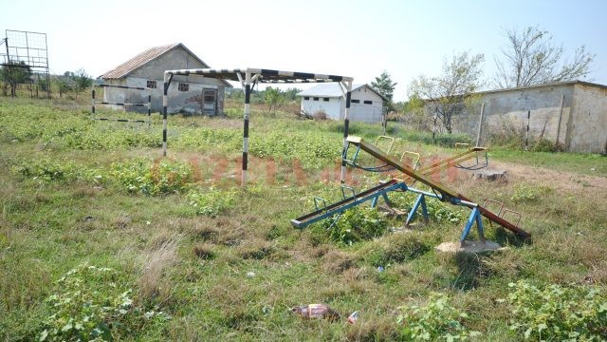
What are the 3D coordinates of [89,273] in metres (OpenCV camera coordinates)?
(-1.65, 0.79, 3.14)

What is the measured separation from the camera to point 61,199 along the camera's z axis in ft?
17.8

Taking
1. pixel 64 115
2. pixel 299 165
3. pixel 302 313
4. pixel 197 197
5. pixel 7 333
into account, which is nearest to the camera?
pixel 7 333

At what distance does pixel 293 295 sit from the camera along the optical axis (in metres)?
3.38

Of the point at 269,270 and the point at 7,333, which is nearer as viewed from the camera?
the point at 7,333

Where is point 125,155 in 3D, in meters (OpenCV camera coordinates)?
(-3.88, -0.34, 8.89)

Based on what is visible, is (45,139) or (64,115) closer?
(45,139)

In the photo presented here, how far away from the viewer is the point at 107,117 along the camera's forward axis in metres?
17.4

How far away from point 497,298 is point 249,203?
3.41m

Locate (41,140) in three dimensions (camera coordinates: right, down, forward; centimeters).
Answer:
(-642, -75, 998)

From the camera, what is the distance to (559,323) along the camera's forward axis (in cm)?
287

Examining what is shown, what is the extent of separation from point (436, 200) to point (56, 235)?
15.6 ft

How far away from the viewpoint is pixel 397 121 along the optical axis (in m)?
26.2

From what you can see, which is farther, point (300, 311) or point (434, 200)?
point (434, 200)

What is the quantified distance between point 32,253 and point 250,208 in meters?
2.62

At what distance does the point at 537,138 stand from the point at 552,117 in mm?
939

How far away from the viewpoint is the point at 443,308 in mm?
2705

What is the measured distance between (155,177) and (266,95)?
29565mm

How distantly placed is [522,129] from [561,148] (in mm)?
1630

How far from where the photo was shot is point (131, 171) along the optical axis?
21.7 feet

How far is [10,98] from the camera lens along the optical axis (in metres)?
23.6

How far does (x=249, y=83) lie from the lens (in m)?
6.80

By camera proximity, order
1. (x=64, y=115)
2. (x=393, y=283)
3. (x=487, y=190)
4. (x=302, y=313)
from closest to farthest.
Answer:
(x=302, y=313)
(x=393, y=283)
(x=487, y=190)
(x=64, y=115)
